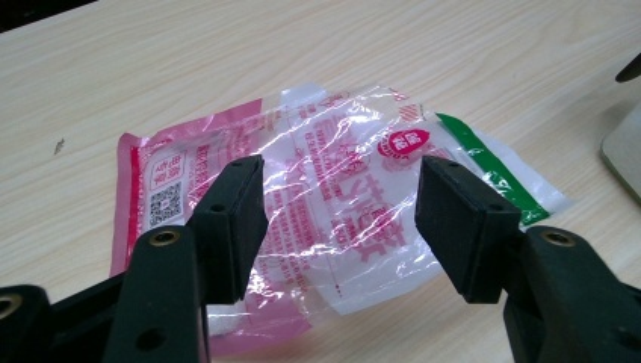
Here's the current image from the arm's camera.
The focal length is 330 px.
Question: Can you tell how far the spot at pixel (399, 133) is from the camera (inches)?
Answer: 7.5 in.

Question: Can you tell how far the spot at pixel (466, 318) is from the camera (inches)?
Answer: 6.4 in.

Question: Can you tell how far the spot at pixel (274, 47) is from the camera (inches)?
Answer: 11.6 in.

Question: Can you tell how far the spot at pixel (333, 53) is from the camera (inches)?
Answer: 11.2 in.

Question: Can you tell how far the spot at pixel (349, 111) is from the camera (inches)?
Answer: 7.5 in.

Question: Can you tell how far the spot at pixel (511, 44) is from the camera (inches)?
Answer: 10.7 in.

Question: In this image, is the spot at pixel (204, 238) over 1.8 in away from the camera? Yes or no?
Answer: Yes.

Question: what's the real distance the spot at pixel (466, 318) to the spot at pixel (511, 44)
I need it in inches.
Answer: 9.0 in.

